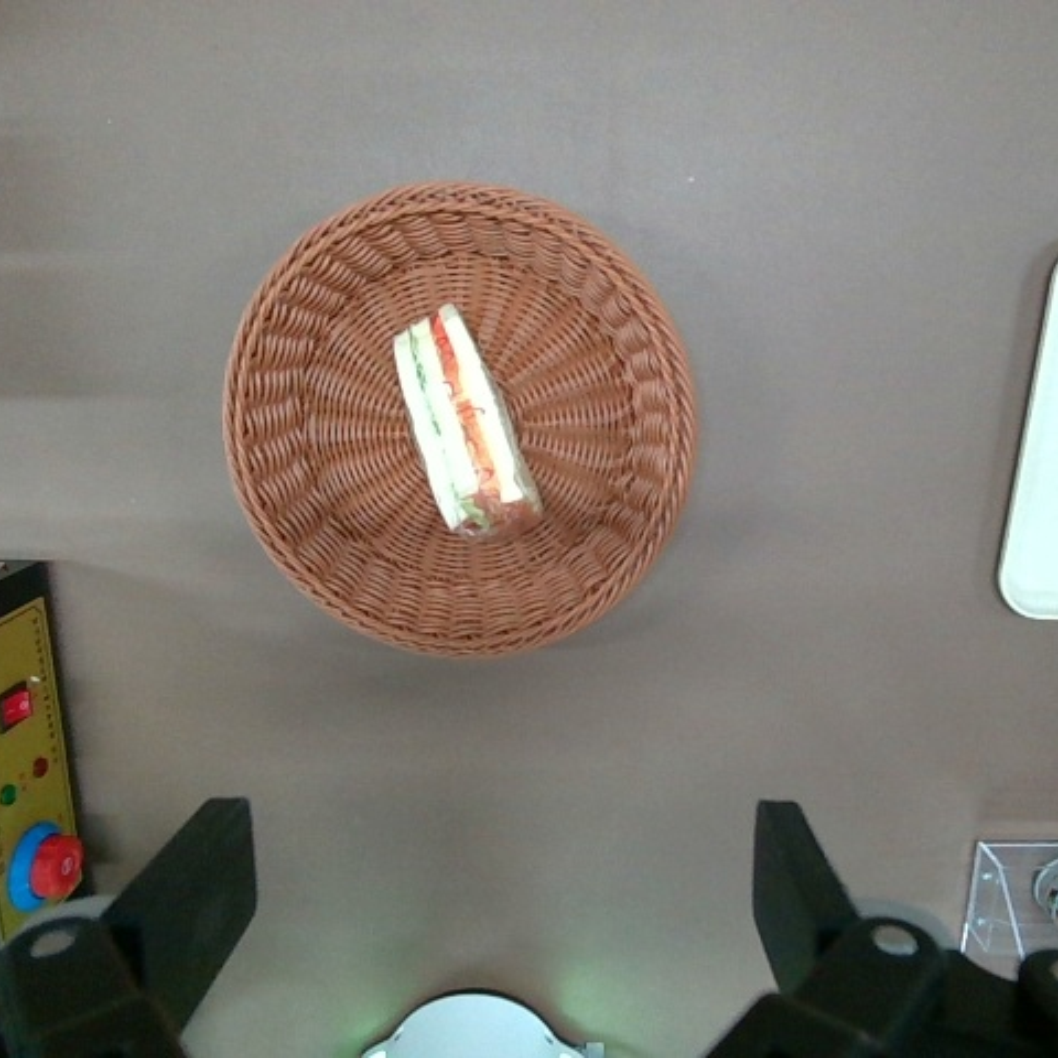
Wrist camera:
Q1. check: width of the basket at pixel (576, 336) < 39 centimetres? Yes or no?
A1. yes

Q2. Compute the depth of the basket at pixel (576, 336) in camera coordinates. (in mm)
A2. 555

